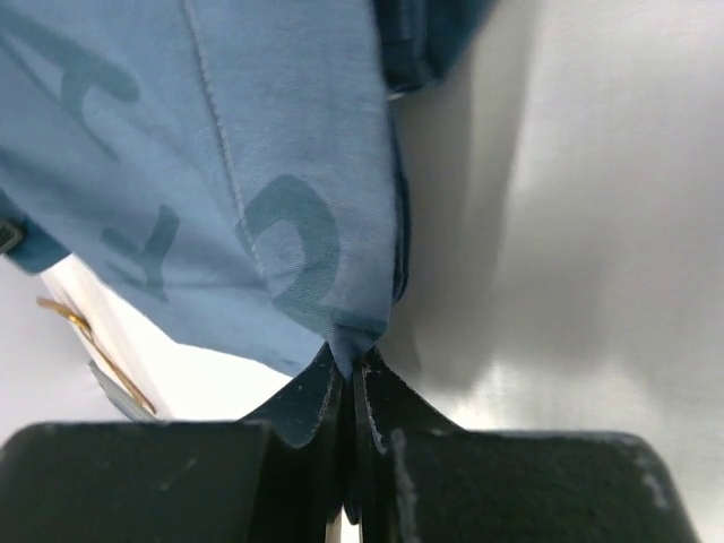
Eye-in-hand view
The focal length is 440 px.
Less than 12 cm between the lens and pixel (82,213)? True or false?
False.
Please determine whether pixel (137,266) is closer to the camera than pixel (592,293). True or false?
False.
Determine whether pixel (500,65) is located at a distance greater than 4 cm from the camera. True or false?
True.
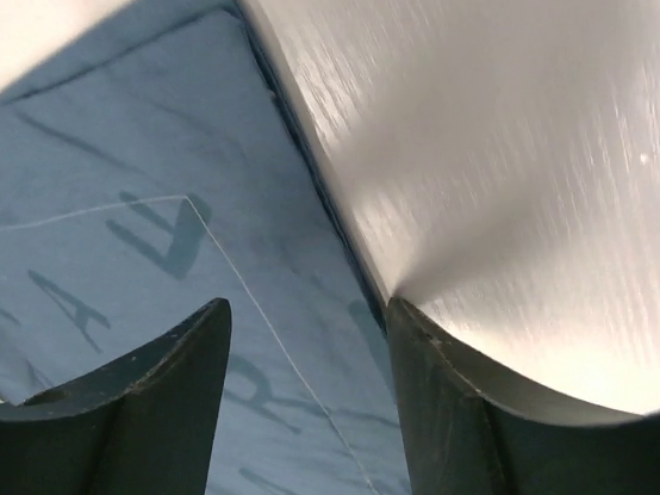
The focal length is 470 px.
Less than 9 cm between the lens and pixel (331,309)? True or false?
False.
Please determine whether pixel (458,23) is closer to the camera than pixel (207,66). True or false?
True.
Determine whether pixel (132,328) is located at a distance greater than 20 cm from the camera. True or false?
True.
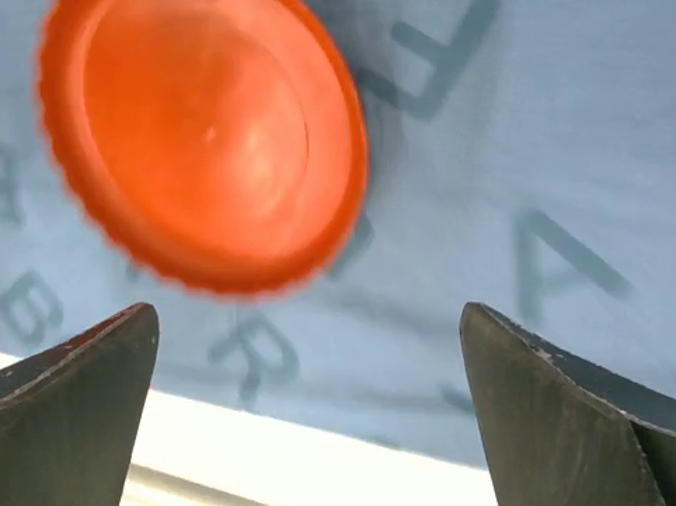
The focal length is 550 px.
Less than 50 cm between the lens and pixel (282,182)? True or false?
True.
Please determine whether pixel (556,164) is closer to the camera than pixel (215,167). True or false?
True.
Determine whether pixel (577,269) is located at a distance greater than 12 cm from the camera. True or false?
True.
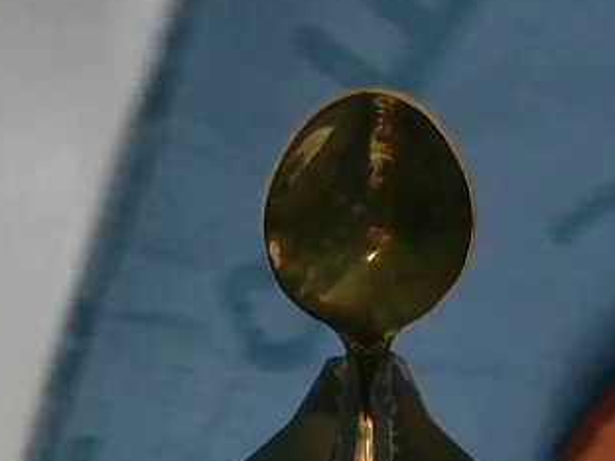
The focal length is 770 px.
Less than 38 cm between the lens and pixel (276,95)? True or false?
True.
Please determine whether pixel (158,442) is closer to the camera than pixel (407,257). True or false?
False.
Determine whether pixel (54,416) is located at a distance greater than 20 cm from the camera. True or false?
True.
